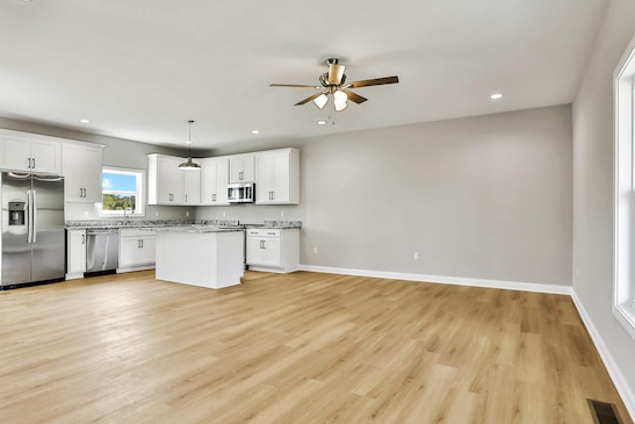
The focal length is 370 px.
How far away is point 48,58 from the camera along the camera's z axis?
3.45 meters

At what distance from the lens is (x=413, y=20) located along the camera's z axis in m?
2.92

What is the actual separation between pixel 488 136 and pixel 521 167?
26.5 inches

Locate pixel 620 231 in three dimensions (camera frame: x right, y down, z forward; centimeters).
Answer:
(198, 13, 250)

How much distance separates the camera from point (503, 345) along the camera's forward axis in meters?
3.21

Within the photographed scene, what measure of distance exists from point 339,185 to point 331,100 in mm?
2293

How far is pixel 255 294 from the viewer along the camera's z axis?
508 cm

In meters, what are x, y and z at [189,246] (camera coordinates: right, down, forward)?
(-2.03, 0.55, 5.72)

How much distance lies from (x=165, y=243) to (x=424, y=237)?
4338 millimetres

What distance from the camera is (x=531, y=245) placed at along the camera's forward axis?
543cm

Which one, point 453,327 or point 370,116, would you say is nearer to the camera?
point 453,327

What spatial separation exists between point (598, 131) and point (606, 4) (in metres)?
0.98

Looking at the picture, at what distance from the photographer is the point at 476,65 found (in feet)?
12.6

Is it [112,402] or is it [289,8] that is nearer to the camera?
[112,402]

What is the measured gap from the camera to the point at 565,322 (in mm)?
3895

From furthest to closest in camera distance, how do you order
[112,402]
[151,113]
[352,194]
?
[352,194] > [151,113] > [112,402]

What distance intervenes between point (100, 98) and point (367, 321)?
4359mm

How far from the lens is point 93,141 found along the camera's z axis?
683cm

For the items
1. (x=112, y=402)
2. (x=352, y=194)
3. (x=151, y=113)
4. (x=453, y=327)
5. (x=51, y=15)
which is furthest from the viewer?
(x=352, y=194)

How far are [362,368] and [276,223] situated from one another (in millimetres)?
5255

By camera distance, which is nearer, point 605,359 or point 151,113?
point 605,359

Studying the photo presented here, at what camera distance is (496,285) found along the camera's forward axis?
5.65 m

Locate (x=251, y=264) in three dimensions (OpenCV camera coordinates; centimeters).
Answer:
(-135, 106, 735)
